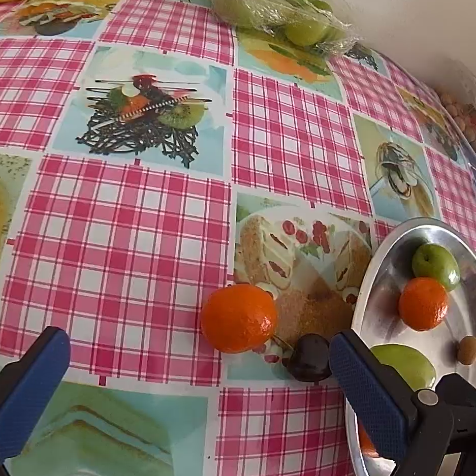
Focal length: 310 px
**Question:** To centre the green fruit located at (x=410, y=362) in view, should the wrist camera pan left or right?
**Answer:** right

**Question:** If the two objects switched spots, which would shift left in the camera's view, the green fruit located at (x=410, y=362) or the dark fruit located at (x=308, y=365)?
**Answer:** the green fruit

